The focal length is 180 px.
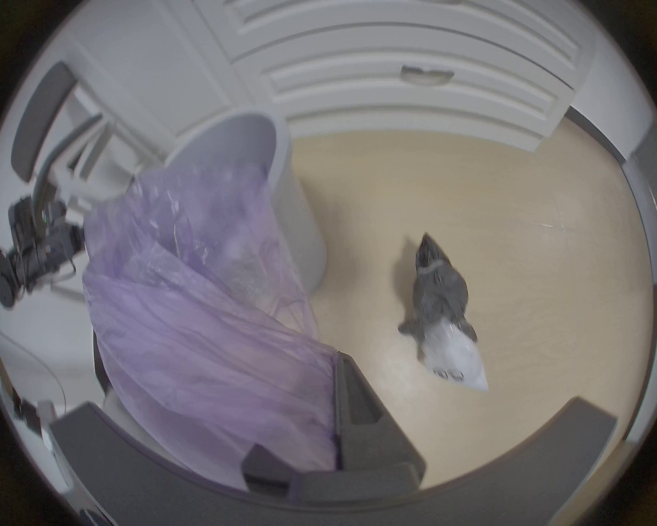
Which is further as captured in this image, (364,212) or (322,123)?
(322,123)

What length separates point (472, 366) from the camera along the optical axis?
0.564 ft

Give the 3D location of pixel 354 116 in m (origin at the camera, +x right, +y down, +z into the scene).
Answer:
(0.067, -0.371, 0.370)

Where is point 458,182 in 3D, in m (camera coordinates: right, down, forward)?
(0.287, -0.179, 0.318)

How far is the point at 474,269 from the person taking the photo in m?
0.27

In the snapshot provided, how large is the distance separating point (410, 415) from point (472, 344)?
0.17 meters

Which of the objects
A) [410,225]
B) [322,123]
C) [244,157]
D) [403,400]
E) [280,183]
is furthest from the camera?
[322,123]

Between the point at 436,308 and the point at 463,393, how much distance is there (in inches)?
8.46

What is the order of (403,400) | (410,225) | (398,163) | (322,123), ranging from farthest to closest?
(322,123), (398,163), (410,225), (403,400)

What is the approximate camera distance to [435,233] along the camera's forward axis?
0.30m

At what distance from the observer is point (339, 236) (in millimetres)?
346

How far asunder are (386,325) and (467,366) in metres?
0.14

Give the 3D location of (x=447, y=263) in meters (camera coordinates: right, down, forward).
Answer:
(0.157, 0.000, 0.208)

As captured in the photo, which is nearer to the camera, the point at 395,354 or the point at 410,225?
the point at 395,354

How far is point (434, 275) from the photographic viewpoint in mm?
199

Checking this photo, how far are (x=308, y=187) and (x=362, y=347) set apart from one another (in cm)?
35.2

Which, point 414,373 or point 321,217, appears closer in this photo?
point 414,373

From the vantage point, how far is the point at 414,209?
1.068 ft

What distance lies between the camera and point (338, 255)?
33.6 cm

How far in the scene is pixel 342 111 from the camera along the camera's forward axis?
357 millimetres

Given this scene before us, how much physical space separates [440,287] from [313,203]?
29.9 centimetres

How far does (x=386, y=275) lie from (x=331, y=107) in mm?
408

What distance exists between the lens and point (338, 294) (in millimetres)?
317
